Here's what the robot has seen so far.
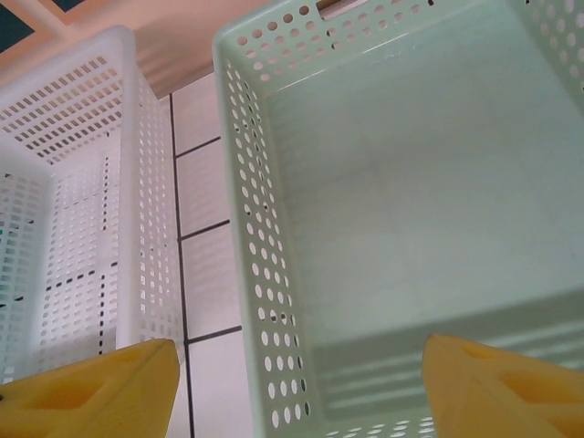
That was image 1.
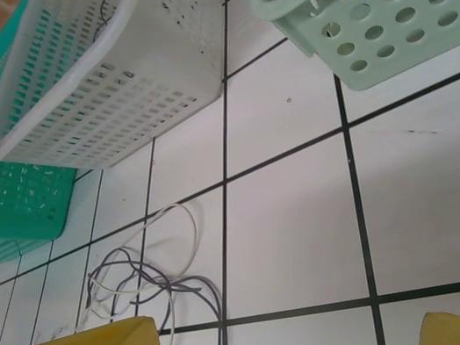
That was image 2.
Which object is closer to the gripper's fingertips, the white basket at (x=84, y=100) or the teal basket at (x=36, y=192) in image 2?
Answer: the white basket
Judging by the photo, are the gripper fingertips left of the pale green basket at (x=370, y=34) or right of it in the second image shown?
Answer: left
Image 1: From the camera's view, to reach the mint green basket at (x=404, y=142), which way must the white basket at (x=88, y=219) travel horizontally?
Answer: right
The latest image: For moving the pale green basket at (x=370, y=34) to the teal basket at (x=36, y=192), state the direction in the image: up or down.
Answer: down
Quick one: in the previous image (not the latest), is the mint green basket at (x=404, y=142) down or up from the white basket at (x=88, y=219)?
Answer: up
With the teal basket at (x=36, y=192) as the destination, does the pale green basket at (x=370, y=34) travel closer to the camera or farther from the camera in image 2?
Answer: farther
